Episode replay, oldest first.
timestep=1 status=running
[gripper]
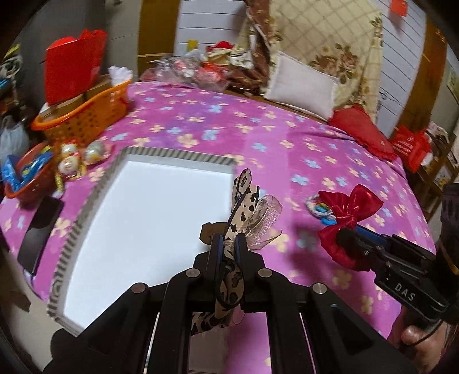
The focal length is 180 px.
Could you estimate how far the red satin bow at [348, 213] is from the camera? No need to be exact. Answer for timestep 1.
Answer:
Around 7 inches.
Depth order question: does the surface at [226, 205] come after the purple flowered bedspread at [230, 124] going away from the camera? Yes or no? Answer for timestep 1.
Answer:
No.
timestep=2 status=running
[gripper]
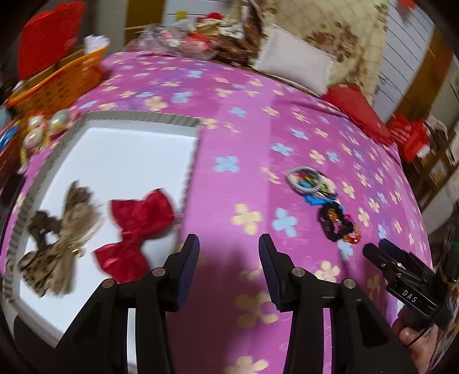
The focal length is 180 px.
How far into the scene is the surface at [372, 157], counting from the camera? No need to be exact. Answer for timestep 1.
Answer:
Around 23 inches.
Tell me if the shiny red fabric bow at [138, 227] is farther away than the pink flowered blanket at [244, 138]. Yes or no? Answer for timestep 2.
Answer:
No.
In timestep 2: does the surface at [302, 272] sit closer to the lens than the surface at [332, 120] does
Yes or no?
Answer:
Yes.
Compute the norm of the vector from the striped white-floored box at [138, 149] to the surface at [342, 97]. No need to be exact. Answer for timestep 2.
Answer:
Around 34 inches.
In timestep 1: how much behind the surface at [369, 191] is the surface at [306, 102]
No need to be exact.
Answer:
Around 24 inches.
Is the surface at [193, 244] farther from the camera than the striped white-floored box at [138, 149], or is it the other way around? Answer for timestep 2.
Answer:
The striped white-floored box at [138, 149].
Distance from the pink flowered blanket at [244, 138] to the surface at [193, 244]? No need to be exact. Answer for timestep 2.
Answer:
Around 9 inches.
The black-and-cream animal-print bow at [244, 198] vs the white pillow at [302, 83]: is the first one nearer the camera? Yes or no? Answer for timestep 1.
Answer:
Yes.
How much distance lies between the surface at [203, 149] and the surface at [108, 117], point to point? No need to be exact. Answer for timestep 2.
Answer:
Around 7 inches.
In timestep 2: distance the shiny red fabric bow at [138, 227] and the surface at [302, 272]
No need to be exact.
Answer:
Around 6 inches.
